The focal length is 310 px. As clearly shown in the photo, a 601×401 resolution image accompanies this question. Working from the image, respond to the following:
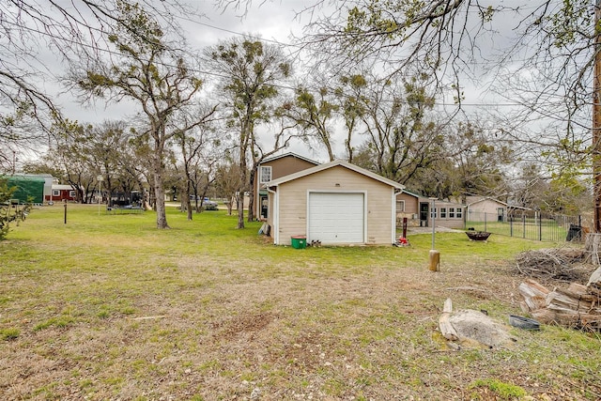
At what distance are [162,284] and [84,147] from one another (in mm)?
3238

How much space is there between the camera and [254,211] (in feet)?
79.9

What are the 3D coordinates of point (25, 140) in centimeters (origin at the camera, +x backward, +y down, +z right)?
(-503, -98, -450)

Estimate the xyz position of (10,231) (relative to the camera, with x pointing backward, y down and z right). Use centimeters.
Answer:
(-1095, 110, -1033)

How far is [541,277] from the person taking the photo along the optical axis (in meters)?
6.34

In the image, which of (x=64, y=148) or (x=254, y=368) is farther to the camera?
(x=64, y=148)

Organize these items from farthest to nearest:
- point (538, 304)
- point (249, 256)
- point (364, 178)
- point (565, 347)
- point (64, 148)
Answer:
point (364, 178) > point (249, 256) > point (64, 148) > point (538, 304) > point (565, 347)

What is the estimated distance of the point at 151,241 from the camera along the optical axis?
10953 mm

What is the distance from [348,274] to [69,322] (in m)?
4.92

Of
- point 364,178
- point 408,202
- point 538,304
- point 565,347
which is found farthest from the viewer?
point 408,202

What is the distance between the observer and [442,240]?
13.5m

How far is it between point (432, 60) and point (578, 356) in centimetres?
353

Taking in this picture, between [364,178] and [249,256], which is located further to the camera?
[364,178]

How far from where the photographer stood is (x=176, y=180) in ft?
102

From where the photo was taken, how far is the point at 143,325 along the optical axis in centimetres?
378

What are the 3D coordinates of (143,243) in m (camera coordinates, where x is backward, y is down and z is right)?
(-10.46, 1.47, -5.36)

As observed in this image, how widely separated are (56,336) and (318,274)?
14.8 ft

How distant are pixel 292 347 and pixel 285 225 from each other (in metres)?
7.65

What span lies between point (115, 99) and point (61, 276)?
31.7 feet

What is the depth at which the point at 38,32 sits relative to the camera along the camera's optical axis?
3.16 meters

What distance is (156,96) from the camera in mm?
14094

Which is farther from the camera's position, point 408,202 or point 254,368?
point 408,202

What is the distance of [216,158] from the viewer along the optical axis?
78.7ft
